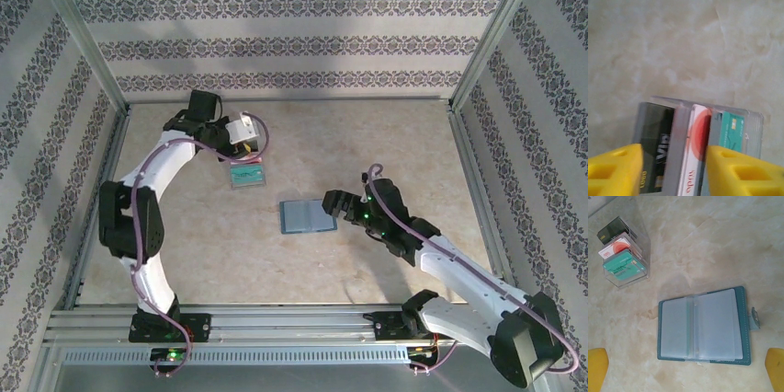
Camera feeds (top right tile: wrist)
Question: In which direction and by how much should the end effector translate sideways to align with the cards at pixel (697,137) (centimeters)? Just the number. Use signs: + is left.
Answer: -2.2

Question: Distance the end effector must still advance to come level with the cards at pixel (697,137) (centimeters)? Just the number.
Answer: 7.2

